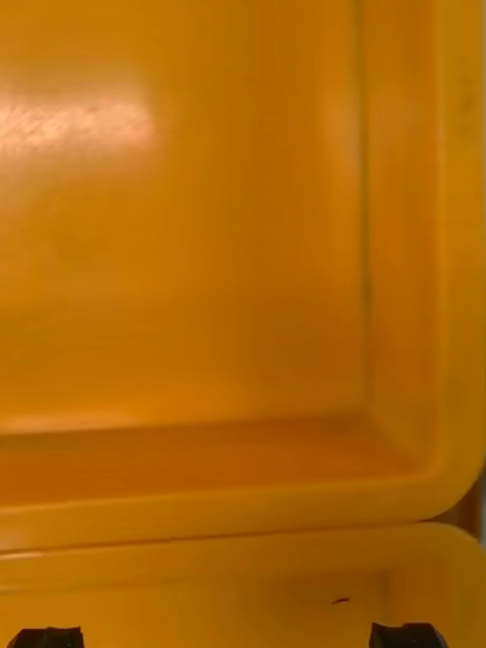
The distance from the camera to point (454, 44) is 0.187m.
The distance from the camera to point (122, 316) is 0.254m.
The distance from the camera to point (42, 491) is 0.203m.
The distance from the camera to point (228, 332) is 0.258m.
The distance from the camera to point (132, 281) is 0.253m.
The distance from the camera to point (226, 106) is 0.249m.
